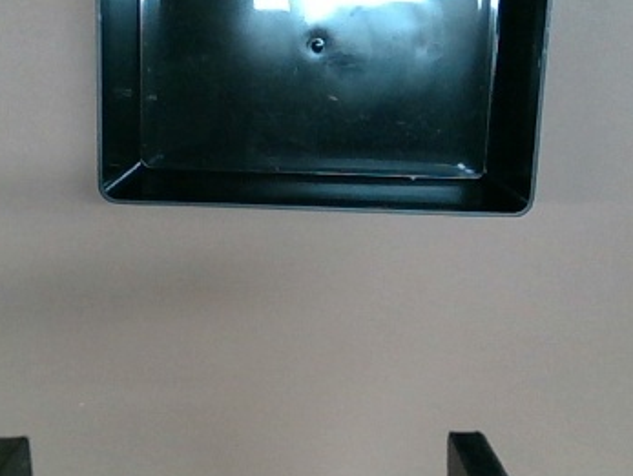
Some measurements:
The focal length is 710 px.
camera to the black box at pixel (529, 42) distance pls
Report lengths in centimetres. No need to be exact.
53 centimetres
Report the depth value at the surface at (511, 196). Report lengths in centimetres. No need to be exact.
55 centimetres
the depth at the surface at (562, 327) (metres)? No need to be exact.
0.65 metres
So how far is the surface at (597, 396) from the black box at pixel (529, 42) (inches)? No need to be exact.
13 inches
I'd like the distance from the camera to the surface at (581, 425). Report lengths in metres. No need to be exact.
0.67 metres
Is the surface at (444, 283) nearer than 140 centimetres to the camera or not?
yes
